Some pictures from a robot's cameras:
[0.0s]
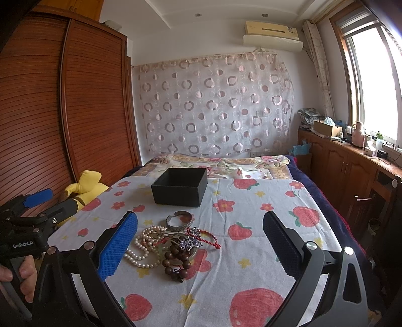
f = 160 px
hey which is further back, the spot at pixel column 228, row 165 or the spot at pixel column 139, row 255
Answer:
the spot at pixel column 228, row 165
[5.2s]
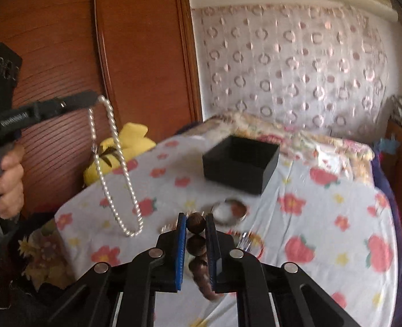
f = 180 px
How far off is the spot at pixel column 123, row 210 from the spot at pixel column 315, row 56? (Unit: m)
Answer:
2.13 m
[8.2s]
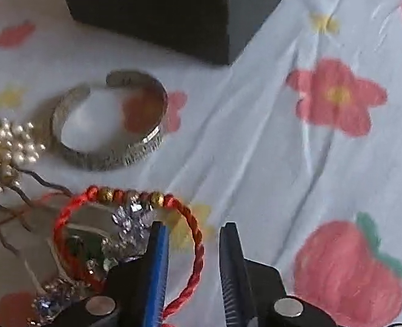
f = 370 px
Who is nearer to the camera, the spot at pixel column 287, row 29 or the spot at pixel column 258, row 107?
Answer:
the spot at pixel column 258, row 107
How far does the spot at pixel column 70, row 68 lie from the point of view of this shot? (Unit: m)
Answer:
0.21 m
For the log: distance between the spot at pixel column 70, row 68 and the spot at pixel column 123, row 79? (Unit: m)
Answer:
0.04 m
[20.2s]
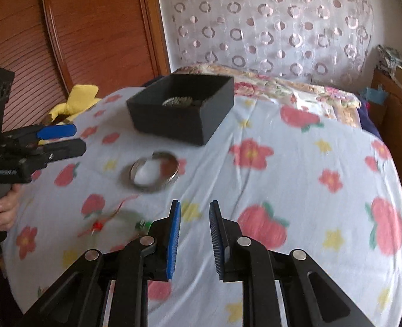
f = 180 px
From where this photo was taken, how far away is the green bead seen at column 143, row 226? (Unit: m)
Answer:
0.16 m
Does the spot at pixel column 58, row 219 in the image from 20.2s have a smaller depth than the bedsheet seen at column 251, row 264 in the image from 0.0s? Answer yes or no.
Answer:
yes
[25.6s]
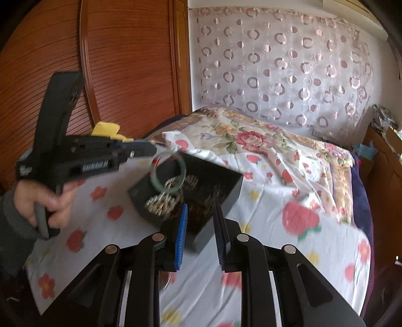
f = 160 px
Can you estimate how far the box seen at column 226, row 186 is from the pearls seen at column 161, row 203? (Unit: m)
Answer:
0.11 m
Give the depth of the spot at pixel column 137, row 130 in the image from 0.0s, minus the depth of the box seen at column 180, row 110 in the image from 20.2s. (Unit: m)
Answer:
2.11 m
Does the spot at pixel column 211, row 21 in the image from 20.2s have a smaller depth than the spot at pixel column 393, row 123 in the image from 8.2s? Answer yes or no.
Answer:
no
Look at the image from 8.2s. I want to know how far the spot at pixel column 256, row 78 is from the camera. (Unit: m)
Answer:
0.20 m
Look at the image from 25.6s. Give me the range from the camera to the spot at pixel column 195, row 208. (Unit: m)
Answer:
0.24 m
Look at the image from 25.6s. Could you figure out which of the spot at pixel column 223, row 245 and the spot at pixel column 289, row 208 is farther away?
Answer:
the spot at pixel column 289, row 208
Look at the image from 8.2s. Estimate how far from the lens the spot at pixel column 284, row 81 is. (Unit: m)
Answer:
0.20 m
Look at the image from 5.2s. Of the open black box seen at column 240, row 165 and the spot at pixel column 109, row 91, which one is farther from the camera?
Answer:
the spot at pixel column 109, row 91
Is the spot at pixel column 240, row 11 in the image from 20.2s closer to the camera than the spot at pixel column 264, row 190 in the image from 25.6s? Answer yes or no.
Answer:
no
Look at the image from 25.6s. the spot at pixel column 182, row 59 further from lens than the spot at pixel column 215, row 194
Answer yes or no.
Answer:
yes
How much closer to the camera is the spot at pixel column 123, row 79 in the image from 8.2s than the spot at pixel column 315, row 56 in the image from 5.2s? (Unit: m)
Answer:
1.14 m
